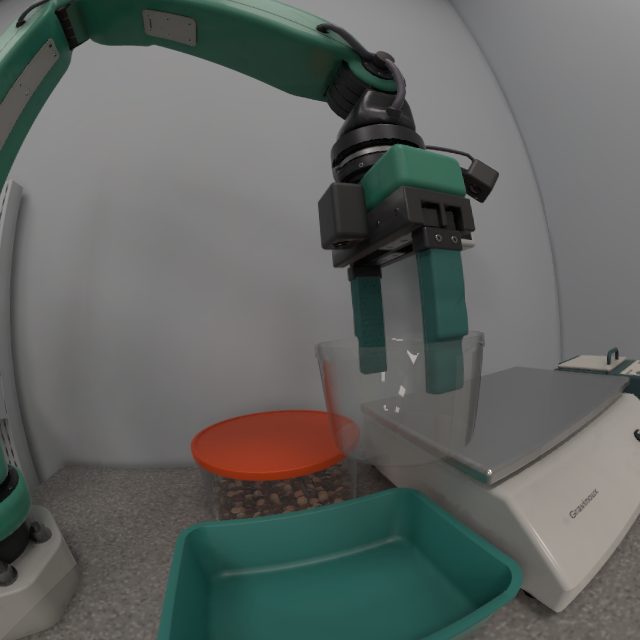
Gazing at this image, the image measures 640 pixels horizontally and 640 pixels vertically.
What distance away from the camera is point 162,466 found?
399mm

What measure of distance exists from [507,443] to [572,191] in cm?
78.7

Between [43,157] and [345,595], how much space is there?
2.595 feet

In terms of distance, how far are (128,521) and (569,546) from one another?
0.41 m

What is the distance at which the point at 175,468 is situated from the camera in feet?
1.30

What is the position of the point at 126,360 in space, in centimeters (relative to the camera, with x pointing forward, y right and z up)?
(39.4, -30.0, -6.3)

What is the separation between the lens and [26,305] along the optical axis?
34.0cm

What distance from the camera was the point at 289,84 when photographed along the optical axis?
19.4cm

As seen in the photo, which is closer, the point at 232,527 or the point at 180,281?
the point at 232,527

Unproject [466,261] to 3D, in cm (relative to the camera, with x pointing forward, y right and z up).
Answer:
(56.4, 30.5, 12.2)

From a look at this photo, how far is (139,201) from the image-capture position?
0.40m

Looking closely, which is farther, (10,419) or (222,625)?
(10,419)

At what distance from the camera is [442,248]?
13.8 centimetres

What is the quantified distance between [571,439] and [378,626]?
22.6cm

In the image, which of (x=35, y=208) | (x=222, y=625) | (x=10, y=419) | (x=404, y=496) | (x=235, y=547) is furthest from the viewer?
(x=35, y=208)

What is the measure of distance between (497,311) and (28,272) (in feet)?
3.08

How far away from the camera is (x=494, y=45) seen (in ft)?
2.00

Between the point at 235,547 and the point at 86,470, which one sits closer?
the point at 235,547

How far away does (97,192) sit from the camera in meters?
0.38

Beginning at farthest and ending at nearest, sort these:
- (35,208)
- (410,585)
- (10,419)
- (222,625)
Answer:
(35,208) → (10,419) → (410,585) → (222,625)

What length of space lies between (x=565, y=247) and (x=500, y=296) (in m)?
0.31

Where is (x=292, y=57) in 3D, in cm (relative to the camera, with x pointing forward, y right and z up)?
(16.5, -2.1, 19.9)

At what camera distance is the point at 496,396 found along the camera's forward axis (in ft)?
1.03
